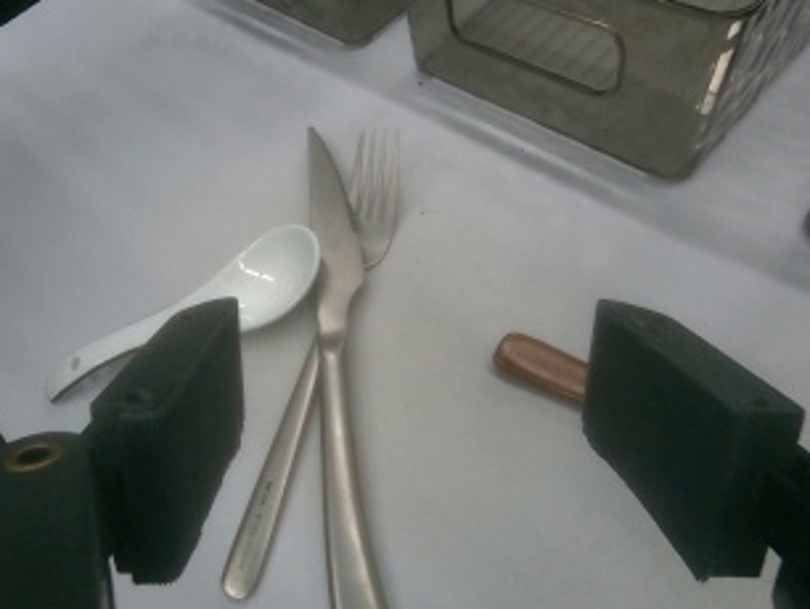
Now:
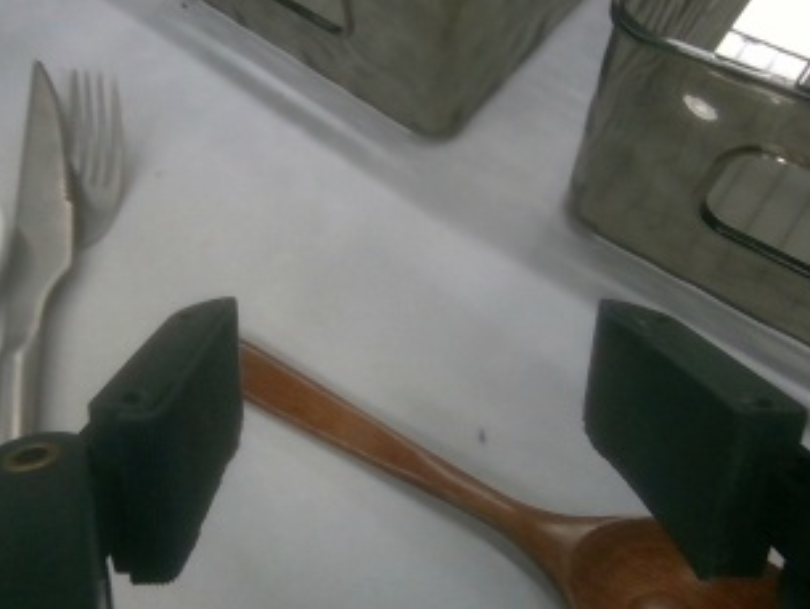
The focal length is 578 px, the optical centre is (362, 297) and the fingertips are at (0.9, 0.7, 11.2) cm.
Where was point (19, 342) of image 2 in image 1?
[331, 344]
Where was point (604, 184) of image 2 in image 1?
out of view
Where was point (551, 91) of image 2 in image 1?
[767, 140]
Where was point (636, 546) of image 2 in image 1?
out of view
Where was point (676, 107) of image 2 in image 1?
out of view
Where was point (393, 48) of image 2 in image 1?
[651, 107]
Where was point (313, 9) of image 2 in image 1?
[572, 77]
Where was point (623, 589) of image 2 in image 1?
out of view
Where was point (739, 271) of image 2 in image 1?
out of view
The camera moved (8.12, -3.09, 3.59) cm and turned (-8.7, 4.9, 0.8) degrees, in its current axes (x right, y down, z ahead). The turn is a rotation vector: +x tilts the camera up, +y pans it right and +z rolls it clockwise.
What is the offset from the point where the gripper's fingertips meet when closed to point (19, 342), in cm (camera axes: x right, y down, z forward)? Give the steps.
Same point in image 1: (331, 344)
Lens distortion: small
Corrected for the turn = (331, 344) rotated by (8.7, -4.9, -0.8) degrees = (281, 257)
Disparity in x = 281 − 19 = 262 px
Pixels from centre = 281 − 362 = -81 px
Depth = (focal length × move right − pixels from centre × move ahead) ÷ disparity = (578 × 8.12 − (-81) × 3.59) ÷ 262 = (4693.36 − (-290.79)) ÷ 262 = 4984.15 ÷ 262 = 19.0 cm
Right of the camera = (x − centre x) × depth ÷ focal length = (19 − 362) × 19.0 ÷ 578 = -11.3 cm
Down from the camera = (y − centre y) × depth ÷ focal length = (342 − 297) × 19.0 ÷ 578 = 1.5 cm
Offset = (right, down, depth) − fingertips = (-11.3, 1.5, 19.0) − (0.9, 0.7, 11.2) = (-12.2, 0.8, 7.8) cm
If I closed now, would that point be between the fingertips? no
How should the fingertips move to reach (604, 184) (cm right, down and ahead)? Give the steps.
Same point in image 1: out of view, so can't triangulate
Depth by eye ≈ 15.8 cm
Right of the camera = (x − centre x) × depth ÷ focal length = (604 − 362) × 15.8 ÷ 578 = 6.6 cm
Down from the camera = (y − centre y) × depth ÷ focal length = (184 − 297) × 15.8 ÷ 578 = -3.1 cm
Offset = (right, down, depth) − fingertips = (6.6, -3.1, 15.8) − (0.9, 0.7, 11.2) = (5.7, -3.8, 4.6) cm
If I closed now, would that point be between the fingertips? no
